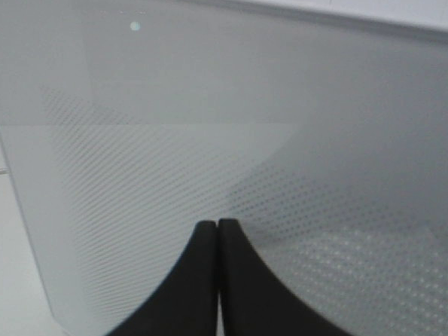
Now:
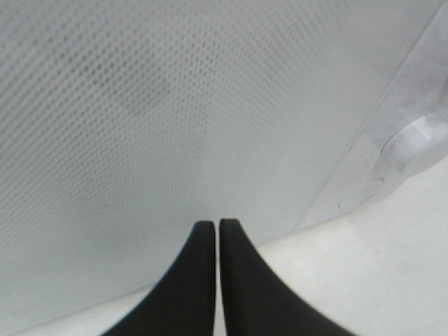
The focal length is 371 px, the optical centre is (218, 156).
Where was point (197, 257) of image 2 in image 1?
on the gripper
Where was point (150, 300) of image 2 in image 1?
on the gripper
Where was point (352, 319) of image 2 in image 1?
out of view
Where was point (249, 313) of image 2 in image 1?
on the gripper
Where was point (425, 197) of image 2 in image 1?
out of view
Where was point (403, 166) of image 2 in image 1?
out of view
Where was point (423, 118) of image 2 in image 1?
out of view
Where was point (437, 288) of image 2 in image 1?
out of view
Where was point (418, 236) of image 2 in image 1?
out of view
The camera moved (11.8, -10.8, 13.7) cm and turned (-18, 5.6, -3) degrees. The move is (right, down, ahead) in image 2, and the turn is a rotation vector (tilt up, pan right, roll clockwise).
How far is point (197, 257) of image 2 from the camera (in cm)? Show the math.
In image 1: it moves with the camera, so can't triangulate
Estimated depth ≈ 9.3 cm
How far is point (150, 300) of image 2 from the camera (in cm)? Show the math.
In image 1: it moves with the camera, so can't triangulate
Estimated depth ≈ 7.6 cm
